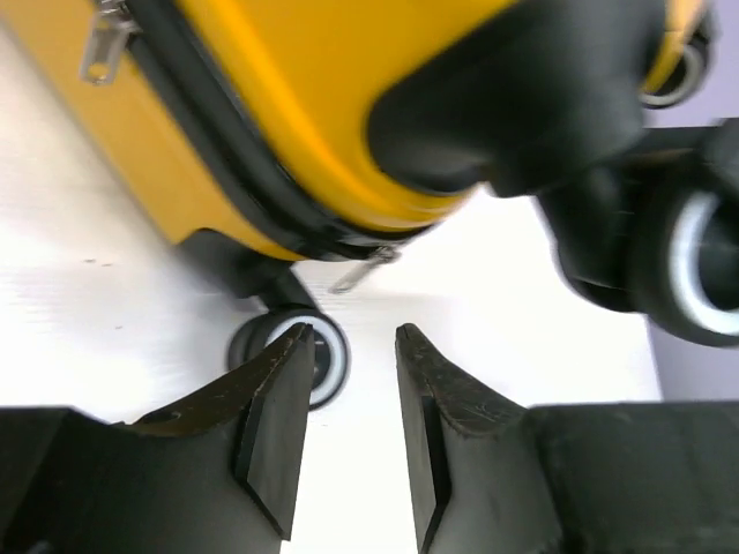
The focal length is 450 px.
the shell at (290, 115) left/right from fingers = 1.7 cm left
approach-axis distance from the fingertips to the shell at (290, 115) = 3.3 cm
